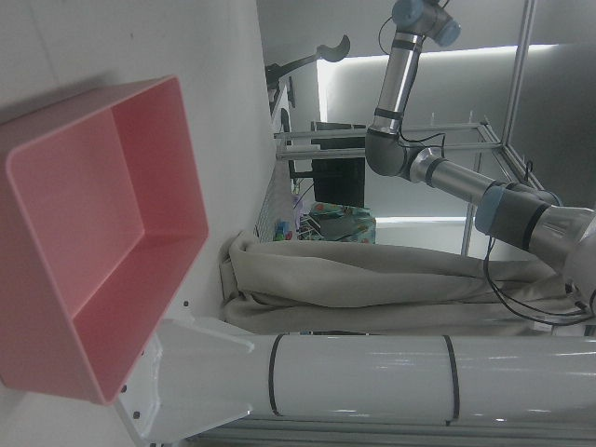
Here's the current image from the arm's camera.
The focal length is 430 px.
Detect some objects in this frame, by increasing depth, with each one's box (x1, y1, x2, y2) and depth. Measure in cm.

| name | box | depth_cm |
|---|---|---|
| pink plastic box | [0, 77, 208, 404] | 55.1 |
| beige cloth | [221, 233, 570, 335] | 99.3 |

